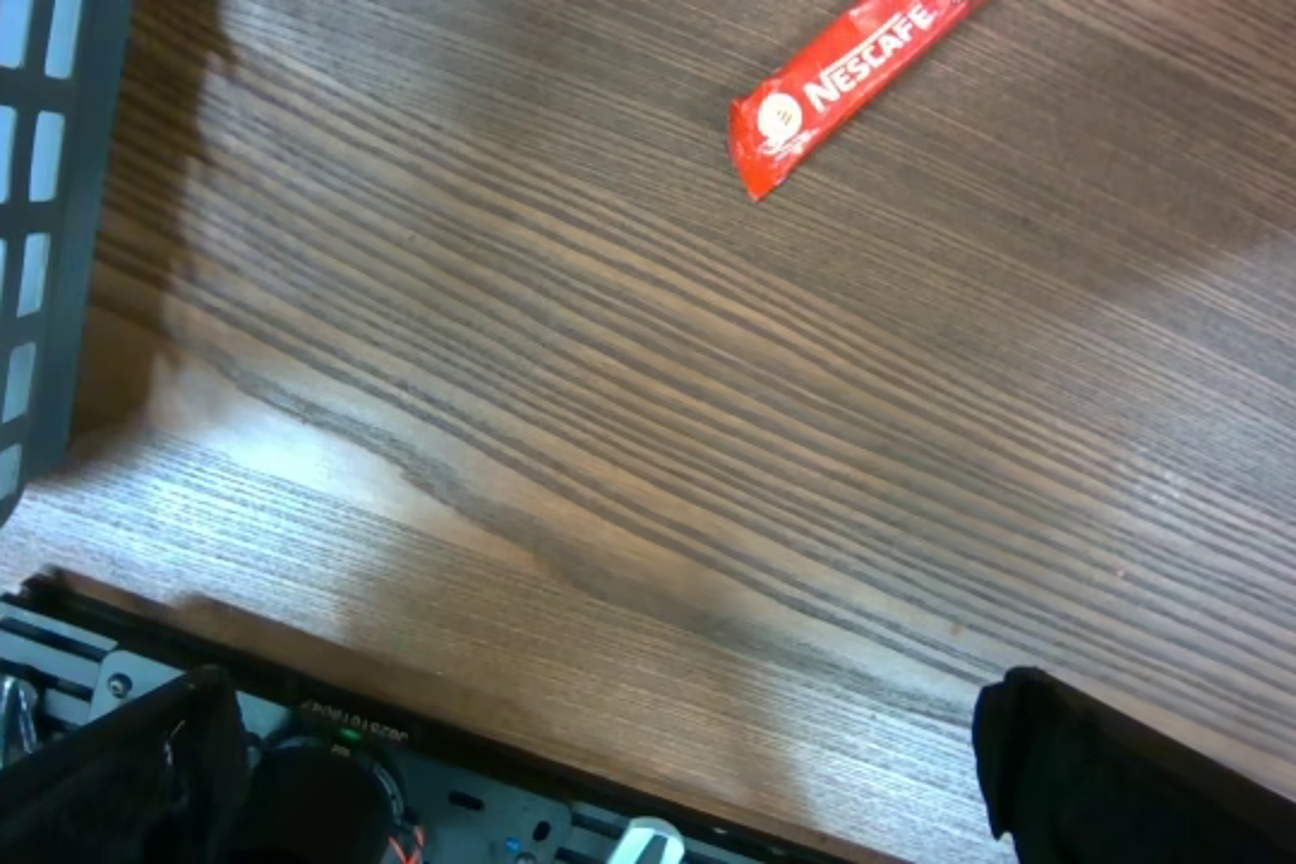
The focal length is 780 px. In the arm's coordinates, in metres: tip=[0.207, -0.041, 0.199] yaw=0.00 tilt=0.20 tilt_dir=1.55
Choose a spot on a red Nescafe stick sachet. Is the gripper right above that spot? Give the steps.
Red Nescafe stick sachet: pixel (814, 87)
Spot straight below the gripper: (617, 379)
Gap right in the image ≈ 0.066 m
Gap up in the image ≈ 0.105 m
Image right, in the arm's axes = (cos(yaw), sin(yaw)) = (cos(0.00), sin(0.00)) = (1.000, 0.000)
Image up, in the arm's axes = (-sin(yaw), cos(yaw)) = (0.000, 1.000)
Move = gap right × image right + gap up × image up = 0.066 × (1.000, 0.000) + 0.105 × (0.000, 1.000) = (0.066, 0.105) m
Target = tip + move = (0.207, -0.041) + (0.066, 0.105) = (0.273, 0.064) m
Distance to move = √(0.066² + 0.105²) = 0.124 m
Lined up (within 0.02 m)? 0.124 ≥ 0.02, so no
